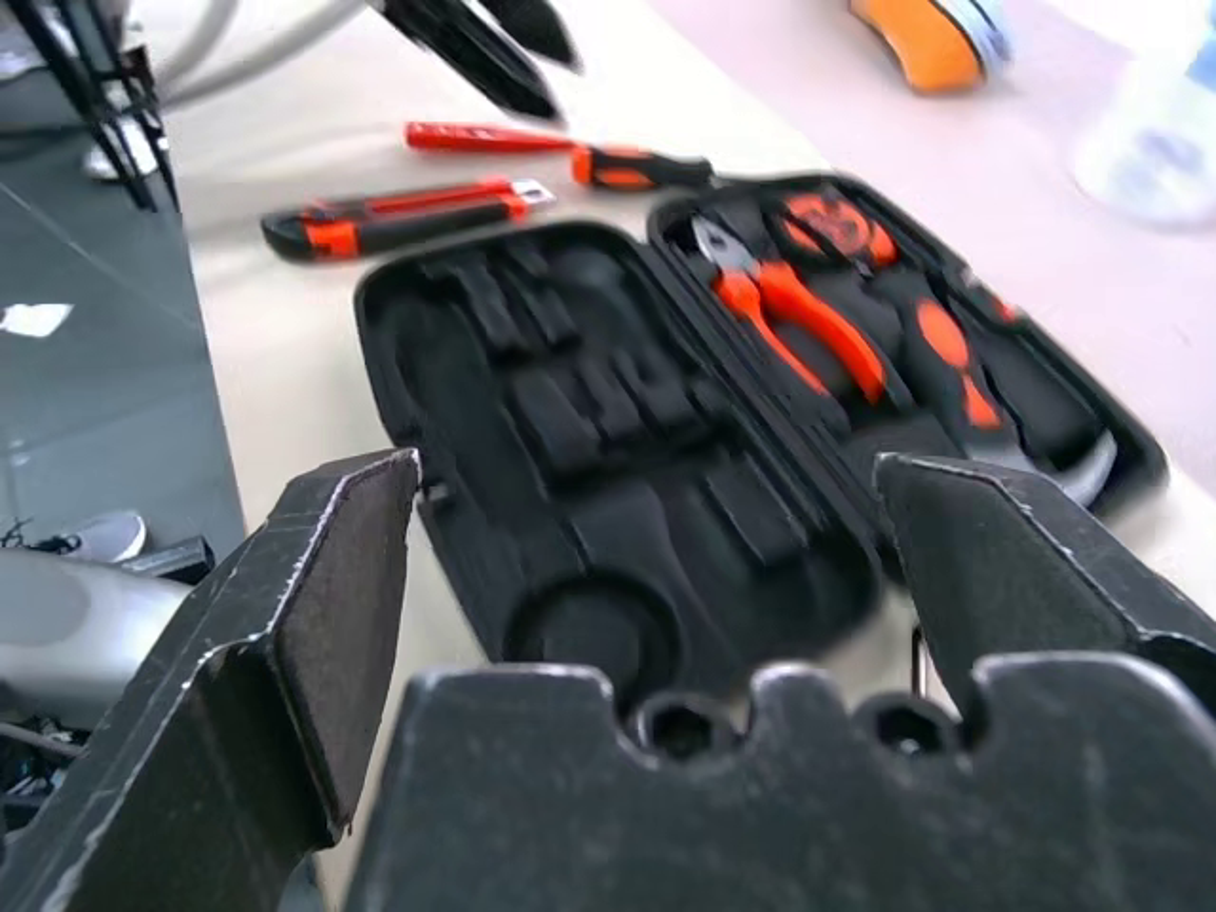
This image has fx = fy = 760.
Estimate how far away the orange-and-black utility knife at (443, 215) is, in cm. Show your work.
Physical span ≈ 15.0 cm
Edge pixels: (267, 239), (549, 202)
Apparent span = √((549 - 267)² + (239 - 202)²) = 284 px
Distance = focal length × physical span / apparent span = 760 × 15.0 / 284 = 40.1 cm
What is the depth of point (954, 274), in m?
0.363
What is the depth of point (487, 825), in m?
0.043
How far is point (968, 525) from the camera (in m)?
0.080
